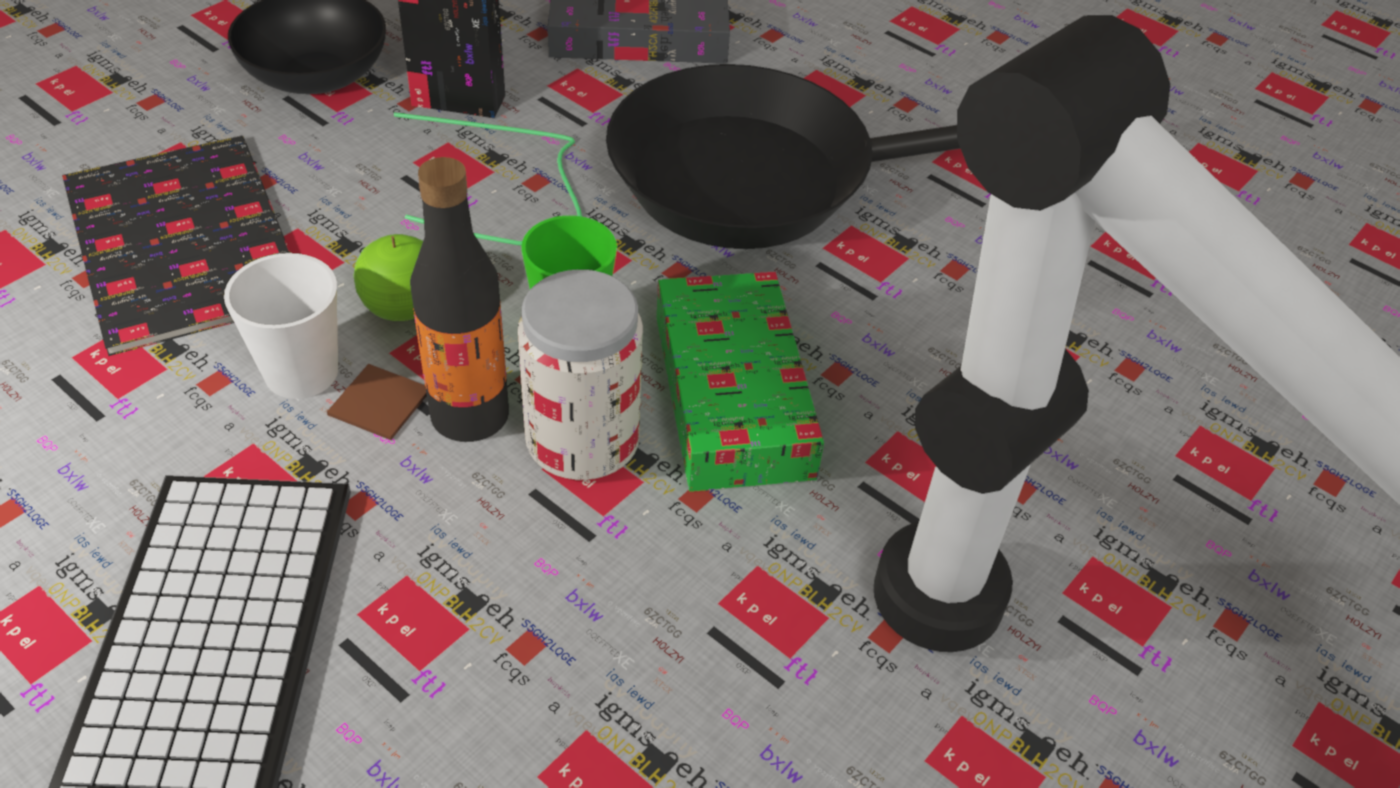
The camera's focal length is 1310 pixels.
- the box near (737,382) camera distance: 38 inches
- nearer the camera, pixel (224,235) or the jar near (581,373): The jar near (581,373)
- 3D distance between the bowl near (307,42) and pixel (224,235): 12 inches
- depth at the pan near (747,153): 48 inches
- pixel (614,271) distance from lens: 44 inches
